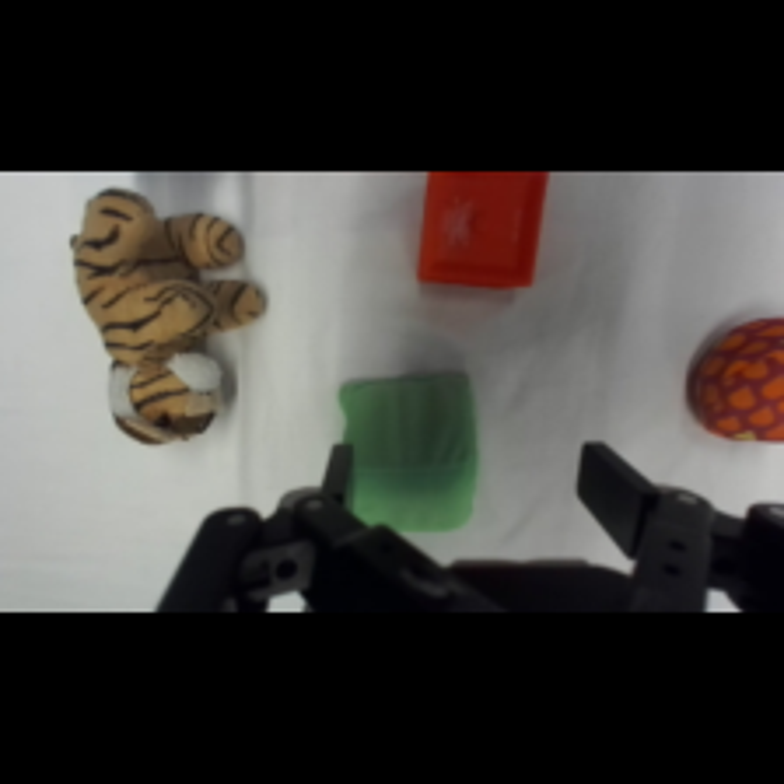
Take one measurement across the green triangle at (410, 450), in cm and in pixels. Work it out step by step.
True span ≈ 9.1 cm
Edge pixels: (405, 377), (416, 531)
Span in pixels = √((416 − 405)² + (531 − 377)²) = 154 px
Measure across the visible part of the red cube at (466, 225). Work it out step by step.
True span ≈ 5.3 cm
Edge pixels: (425, 221), (537, 232)
Span in pixels = √((537 − 425)² + (232 − 221)²) = 113 px
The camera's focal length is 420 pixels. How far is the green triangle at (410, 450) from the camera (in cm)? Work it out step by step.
Depth = focal length × true span ÷ span in pixels = 420 × 9.1 ÷ 154 = 24.8 cm
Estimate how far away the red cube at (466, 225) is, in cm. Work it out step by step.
Depth = focal length × true span ÷ span in pixels = 420 × 5.3 ÷ 113 = 19.7 cm
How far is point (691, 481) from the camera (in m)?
0.275
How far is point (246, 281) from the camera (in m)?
0.264
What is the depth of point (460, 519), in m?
0.254
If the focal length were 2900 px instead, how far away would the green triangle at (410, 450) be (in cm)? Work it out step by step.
Depth = focal length × true span ÷ span in pixels = 2900 × 9.1 ÷ 154 = 171.4 cm
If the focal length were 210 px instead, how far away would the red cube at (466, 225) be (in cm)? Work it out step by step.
Depth = focal length × true span ÷ span in pixels = 210 × 5.3 ÷ 113 = 9.8 cm
